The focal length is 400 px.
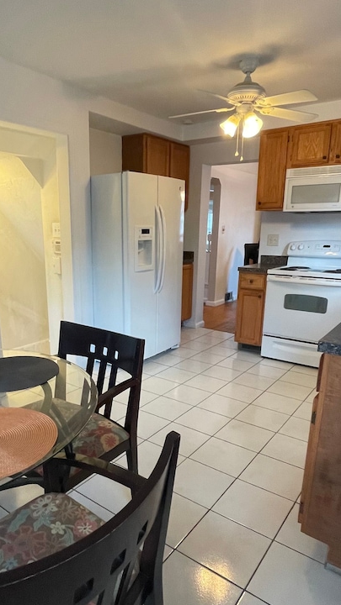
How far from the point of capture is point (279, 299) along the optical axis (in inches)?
155

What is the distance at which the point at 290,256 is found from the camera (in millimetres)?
4494

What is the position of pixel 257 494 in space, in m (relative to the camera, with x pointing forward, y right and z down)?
(2.00, 0.43, 0.98)

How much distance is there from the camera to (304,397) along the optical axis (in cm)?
322

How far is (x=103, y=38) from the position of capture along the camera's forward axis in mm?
2452

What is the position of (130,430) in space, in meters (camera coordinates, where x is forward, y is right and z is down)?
(1.70, -0.18, 0.57)

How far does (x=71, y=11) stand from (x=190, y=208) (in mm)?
3147

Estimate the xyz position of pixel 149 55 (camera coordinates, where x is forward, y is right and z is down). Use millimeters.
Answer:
(2712, -152, -1604)

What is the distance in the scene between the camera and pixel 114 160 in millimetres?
4474

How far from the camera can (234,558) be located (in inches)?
62.6

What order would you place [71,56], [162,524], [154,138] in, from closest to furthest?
[162,524] → [71,56] → [154,138]

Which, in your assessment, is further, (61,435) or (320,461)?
(320,461)

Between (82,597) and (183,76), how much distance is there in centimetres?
330

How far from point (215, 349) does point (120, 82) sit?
2.71 metres

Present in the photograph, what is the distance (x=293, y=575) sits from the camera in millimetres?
1533

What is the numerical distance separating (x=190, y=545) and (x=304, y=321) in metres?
2.61

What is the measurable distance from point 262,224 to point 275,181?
56cm

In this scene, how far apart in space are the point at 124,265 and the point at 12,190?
1391mm

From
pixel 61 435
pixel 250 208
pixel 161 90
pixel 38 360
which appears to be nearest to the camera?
pixel 61 435

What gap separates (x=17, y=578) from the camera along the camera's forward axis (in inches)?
20.4

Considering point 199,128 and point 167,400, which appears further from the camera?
point 199,128

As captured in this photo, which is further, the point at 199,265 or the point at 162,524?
the point at 199,265

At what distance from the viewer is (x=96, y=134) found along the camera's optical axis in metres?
4.15
